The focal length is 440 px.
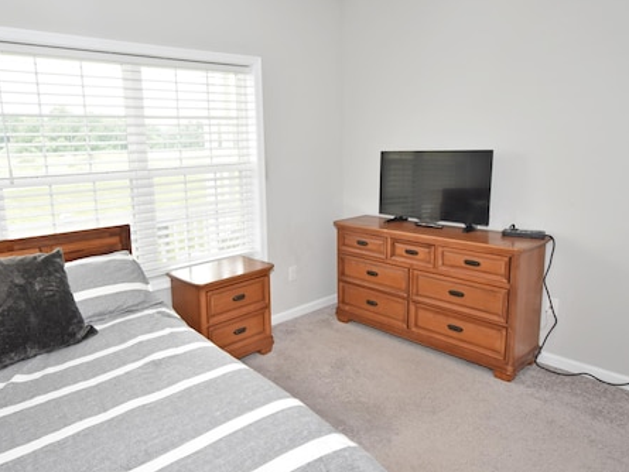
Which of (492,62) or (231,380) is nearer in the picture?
(231,380)

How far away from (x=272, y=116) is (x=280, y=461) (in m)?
2.66

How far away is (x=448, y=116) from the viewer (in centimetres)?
329

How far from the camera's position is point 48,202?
2325 millimetres

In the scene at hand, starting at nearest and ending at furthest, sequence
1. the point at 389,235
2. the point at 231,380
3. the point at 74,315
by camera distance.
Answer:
1. the point at 231,380
2. the point at 74,315
3. the point at 389,235

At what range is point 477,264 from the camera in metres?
2.82

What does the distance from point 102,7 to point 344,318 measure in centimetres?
281

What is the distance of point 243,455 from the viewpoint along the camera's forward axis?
46.2 inches

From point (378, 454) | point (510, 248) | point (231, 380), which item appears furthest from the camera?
point (510, 248)

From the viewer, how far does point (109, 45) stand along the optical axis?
2.40 meters

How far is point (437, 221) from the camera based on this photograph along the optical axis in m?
3.28

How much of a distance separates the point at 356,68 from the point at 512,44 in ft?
4.08

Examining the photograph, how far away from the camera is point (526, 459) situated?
2.16 metres

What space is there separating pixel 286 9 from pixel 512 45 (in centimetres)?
162

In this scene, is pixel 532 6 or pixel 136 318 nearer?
pixel 136 318

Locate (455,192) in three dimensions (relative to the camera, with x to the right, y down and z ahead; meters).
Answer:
(0.95, -0.30, 3.11)

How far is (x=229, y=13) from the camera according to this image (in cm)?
296

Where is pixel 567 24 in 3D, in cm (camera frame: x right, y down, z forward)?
(147, -125, 271)

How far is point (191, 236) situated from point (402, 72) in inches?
81.8

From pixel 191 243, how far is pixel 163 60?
49.2 inches

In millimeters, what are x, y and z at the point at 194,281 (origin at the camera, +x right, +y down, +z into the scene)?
(-743, 282, 2621)

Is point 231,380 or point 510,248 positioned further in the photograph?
point 510,248

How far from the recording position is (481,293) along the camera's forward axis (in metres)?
2.84
